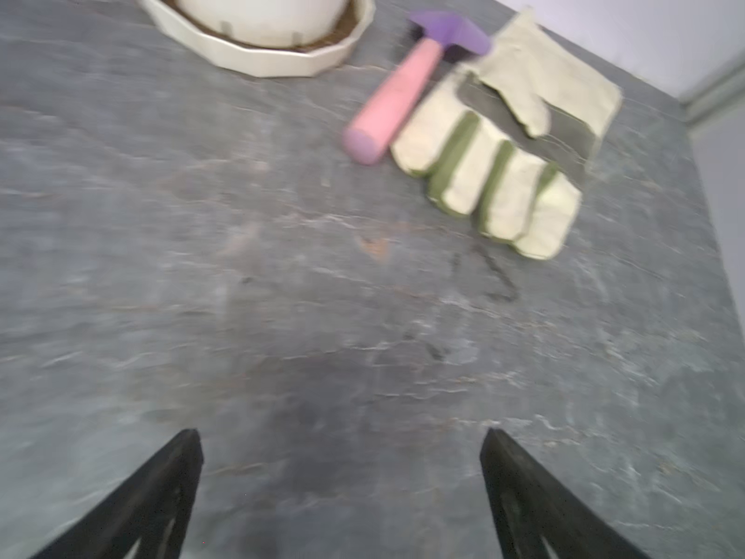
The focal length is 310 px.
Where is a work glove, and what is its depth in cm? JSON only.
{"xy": [501, 136], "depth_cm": 23.5}
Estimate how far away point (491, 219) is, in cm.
19.6
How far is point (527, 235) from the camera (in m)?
0.201
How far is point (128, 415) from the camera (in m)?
0.131
